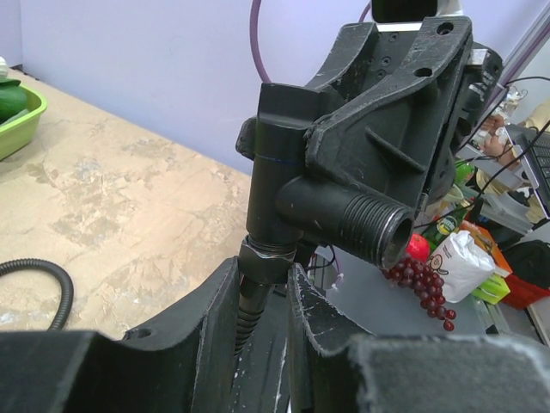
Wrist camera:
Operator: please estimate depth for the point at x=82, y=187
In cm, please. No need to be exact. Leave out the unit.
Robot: 59
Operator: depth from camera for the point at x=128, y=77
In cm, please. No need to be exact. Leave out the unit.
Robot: 82
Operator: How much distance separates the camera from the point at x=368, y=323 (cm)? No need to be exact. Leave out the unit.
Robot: 61
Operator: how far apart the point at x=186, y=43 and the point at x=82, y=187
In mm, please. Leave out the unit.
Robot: 399
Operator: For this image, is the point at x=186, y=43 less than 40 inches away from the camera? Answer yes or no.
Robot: yes
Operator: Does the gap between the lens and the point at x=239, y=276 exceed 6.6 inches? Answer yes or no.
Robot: no
